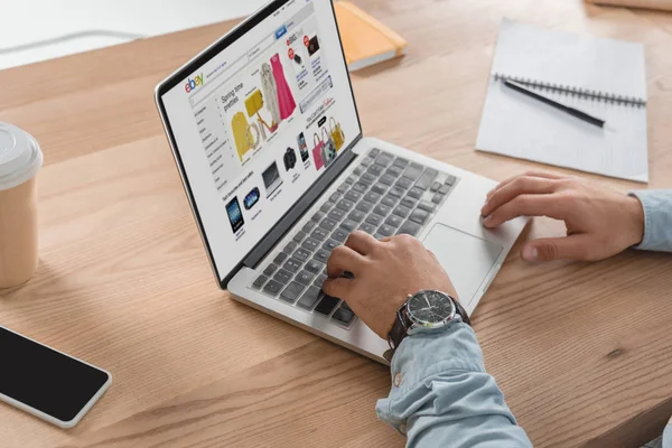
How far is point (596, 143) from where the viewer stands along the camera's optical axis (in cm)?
121

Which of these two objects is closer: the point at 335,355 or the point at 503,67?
the point at 335,355

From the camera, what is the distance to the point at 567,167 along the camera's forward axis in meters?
1.16

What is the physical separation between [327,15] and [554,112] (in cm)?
45

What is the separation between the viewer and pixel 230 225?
2.95 ft

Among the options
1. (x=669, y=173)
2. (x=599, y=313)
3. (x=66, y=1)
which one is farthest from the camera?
(x=66, y=1)

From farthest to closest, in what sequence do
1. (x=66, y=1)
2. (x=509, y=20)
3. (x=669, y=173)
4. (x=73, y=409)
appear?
1. (x=66, y=1)
2. (x=509, y=20)
3. (x=669, y=173)
4. (x=73, y=409)

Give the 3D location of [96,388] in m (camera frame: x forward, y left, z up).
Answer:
(0.81, 0.25, -0.17)

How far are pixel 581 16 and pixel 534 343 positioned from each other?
880 mm

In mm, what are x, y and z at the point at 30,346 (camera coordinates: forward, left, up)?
(837, 332, -133)

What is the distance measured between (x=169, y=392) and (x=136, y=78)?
630 millimetres

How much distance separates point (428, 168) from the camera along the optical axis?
1.10m

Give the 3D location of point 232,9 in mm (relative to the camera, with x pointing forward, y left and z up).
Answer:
(1994, 268, 556)

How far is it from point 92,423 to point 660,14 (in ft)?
4.41

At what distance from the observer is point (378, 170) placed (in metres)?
1.08

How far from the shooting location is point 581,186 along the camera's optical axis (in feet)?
3.42

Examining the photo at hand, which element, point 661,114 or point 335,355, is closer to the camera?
point 335,355

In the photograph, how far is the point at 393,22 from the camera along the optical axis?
4.78 feet

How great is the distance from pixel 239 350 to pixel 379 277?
0.18 metres

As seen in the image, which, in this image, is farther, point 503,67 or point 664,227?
point 503,67

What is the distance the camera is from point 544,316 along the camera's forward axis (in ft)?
3.07

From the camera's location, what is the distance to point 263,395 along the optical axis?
83 centimetres

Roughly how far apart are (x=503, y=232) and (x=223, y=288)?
15.0 inches
